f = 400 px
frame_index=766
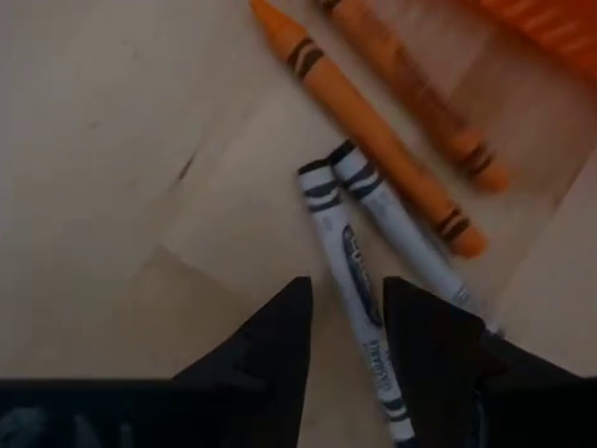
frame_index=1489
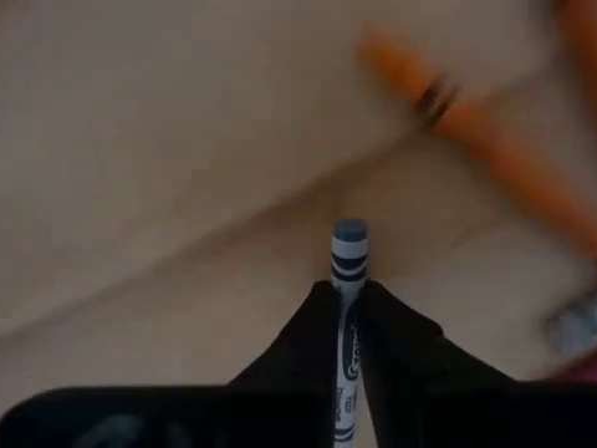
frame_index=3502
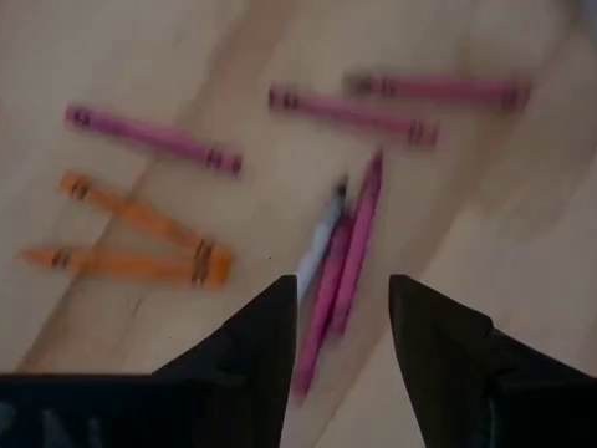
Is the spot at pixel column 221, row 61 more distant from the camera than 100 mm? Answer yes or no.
yes
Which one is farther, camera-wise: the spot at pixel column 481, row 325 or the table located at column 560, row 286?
table located at column 560, row 286
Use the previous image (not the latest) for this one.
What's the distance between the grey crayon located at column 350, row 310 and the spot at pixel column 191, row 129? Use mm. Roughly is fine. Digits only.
58
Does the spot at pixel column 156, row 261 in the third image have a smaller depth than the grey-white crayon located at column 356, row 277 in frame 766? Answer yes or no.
no
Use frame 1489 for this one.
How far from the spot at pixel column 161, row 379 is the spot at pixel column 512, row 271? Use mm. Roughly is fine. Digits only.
113
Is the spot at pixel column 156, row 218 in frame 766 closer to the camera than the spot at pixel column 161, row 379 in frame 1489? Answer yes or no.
yes
